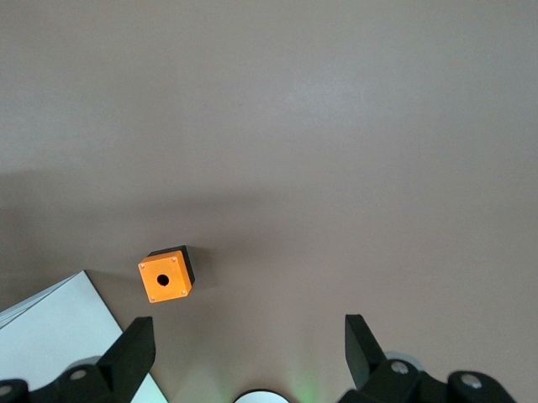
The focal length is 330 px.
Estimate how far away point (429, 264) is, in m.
0.636
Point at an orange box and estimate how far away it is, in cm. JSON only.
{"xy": [166, 273], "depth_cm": 57.5}
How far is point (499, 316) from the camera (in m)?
0.657
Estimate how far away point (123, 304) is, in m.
0.655
